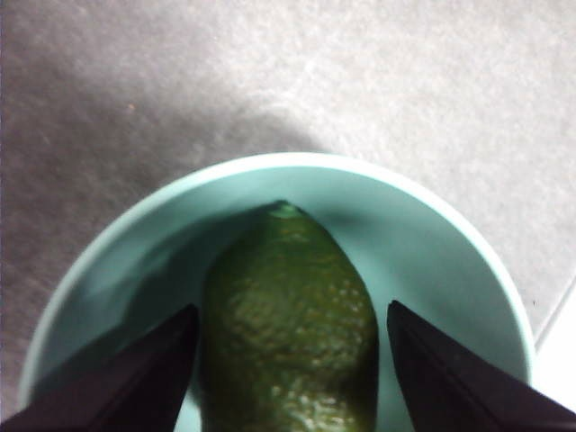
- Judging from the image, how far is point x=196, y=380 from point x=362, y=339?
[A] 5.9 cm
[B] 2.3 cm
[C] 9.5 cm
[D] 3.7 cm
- [A]
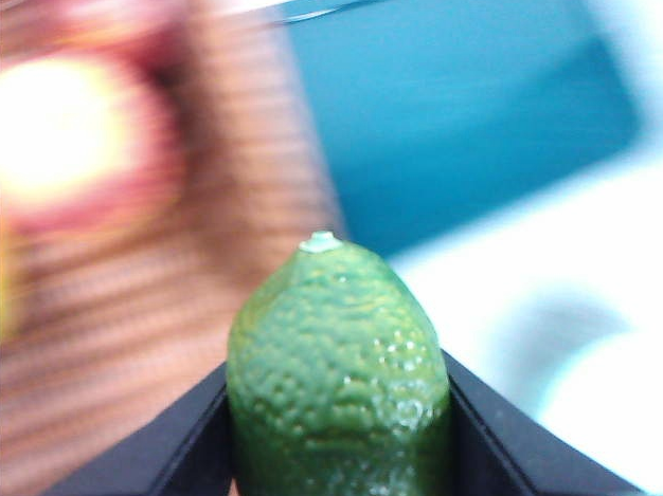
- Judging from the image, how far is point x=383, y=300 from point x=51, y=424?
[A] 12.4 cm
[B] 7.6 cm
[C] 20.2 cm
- [C]
